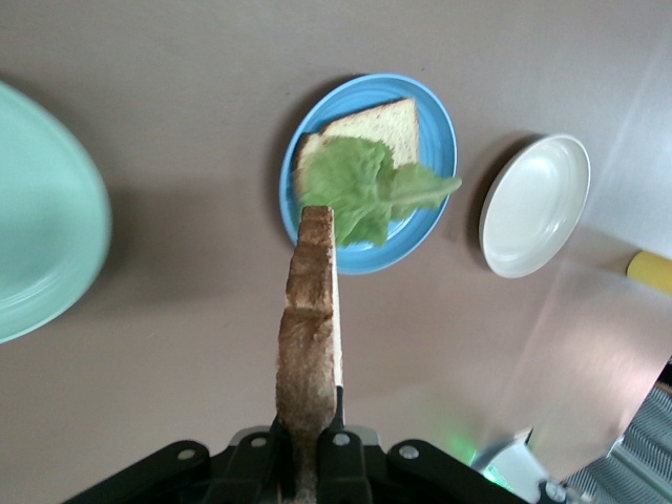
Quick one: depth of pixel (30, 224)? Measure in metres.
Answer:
roughly 0.292 m
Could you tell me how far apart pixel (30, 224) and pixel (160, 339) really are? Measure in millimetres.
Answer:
roughly 150 mm
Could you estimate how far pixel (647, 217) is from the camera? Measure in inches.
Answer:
roughly 29.6 in
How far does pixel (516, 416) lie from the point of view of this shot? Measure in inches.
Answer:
roughly 33.2 in
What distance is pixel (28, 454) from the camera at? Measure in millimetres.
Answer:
roughly 373 mm
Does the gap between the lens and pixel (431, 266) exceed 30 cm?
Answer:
yes
